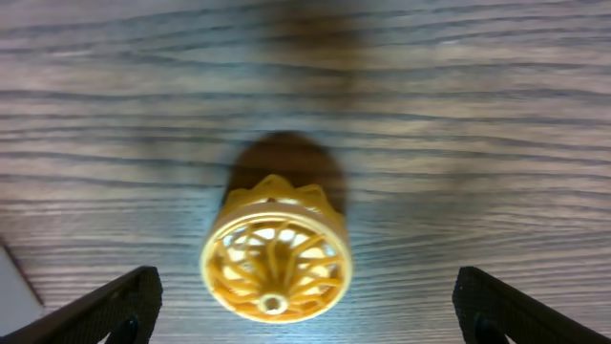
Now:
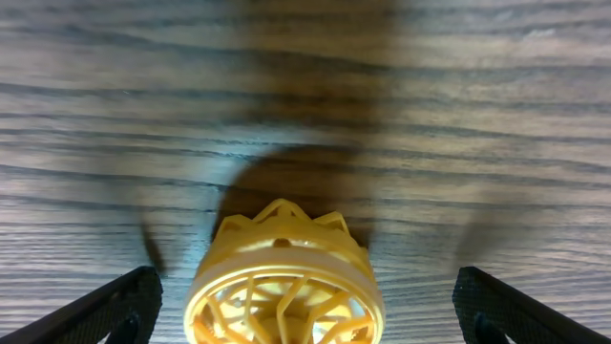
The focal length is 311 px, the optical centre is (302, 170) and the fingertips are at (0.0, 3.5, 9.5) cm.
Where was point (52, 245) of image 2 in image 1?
[100, 218]
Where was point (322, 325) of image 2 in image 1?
[302, 265]
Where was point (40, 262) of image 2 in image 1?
[90, 233]
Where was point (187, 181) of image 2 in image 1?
[202, 162]
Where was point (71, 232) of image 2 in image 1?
[114, 207]
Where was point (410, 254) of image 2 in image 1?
[379, 220]
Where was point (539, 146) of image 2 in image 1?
[465, 126]
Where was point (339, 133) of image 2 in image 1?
[312, 121]
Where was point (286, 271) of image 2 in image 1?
[273, 217]
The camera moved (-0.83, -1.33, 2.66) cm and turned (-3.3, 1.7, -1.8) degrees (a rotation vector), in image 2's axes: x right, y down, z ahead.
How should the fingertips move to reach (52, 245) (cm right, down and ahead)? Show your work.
In image 1: (100, 218)
Lens distortion: small
With the camera's turn undone = (100, 218) rotated by (3.3, -1.7, 1.8) degrees = (87, 194)
Disparity in y = 194 - 245 = -51 px
Pixels from centre = 194 - 170 = 24 px
Depth = (focal length × move down - pixels from centre × move ahead) / disparity = (311 × (-1.33) - 24 × 2.66) / (-51) = (-413.63 - 63.84) / (-51) = -477.47 / (-51) = 9.4 cm
Right of the camera = (x - centre x) × depth / focal length = (52 - 302) × 9.4 / 311 = -7.6 cm
Down from the camera = (y - centre y) × depth / focal length = (245 - 170) × 9.4 / 311 = 2.3 cm
From the fingertips = (right, down, depth) - fingertips = (-7.6, 2.3, 9.4) - (0.0, 3.5, 9.5) = (-7.6, -1.2, -0.1) cm
Would the fingertips close on that exact spot? no
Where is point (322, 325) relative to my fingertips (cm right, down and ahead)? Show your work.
In image 1: (302, 265)
Lens distortion: small
With the camera's turn undone = (302, 265) rotated by (3.3, -1.7, 1.8) degrees = (290, 246)
Disparity in y = 246 - 325 = -79 px
Pixels from centre = 246 - 170 = 76 px
Depth = (focal length × move down - pixels from centre × move ahead) / disparity = (311 × (-1.33) - 76 × 2.66) / (-79) = (-413.63 - 202.16) / (-79) = -615.79 / (-79) = 7.8 cm
Right of the camera = (x - centre x) × depth / focal length = (322 - 302) × 7.8 / 311 = 0.5 cm
Down from the camera = (y - centre y) × depth / focal length = (325 - 170) × 7.8 / 311 = 3.9 cm
From the fingertips = (right, down, depth) - fingertips = (0.5, 3.9, 7.8) - (0.0, 3.5, 9.5) = (0.5, 0.4, -1.7) cm
Would the fingertips close on that exact spot? yes
